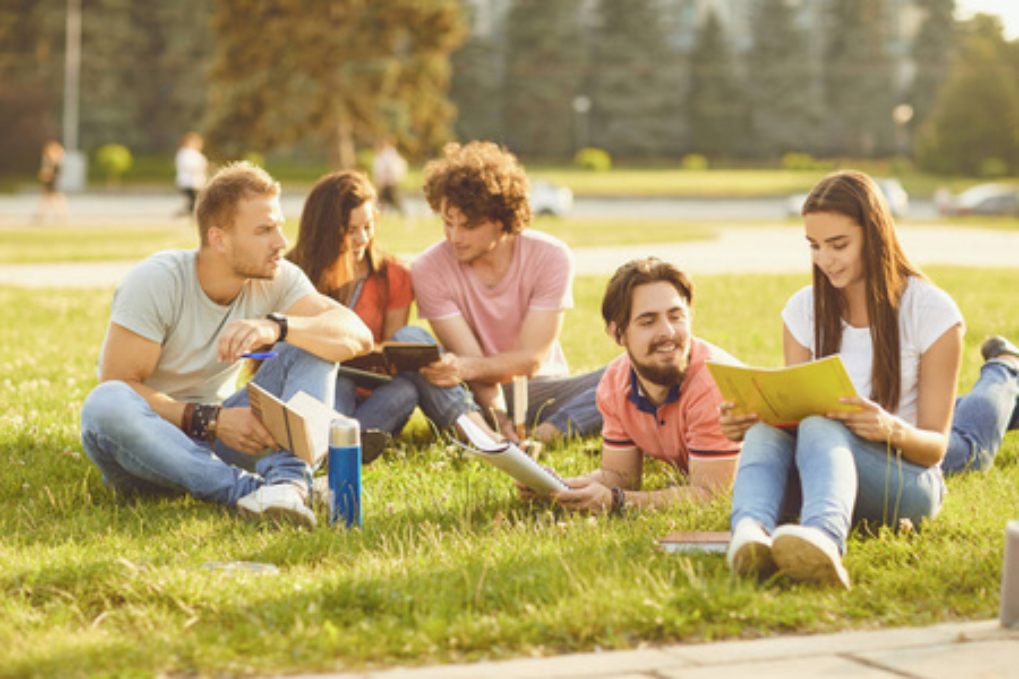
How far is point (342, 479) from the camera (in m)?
4.824
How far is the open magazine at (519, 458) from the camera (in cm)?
478.9
